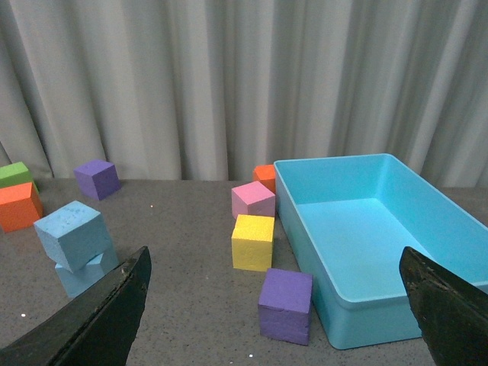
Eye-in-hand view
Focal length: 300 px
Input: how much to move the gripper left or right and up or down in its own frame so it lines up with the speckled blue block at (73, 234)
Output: 219 mm left, 167 mm down.
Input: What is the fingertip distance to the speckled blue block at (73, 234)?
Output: 349 mm.
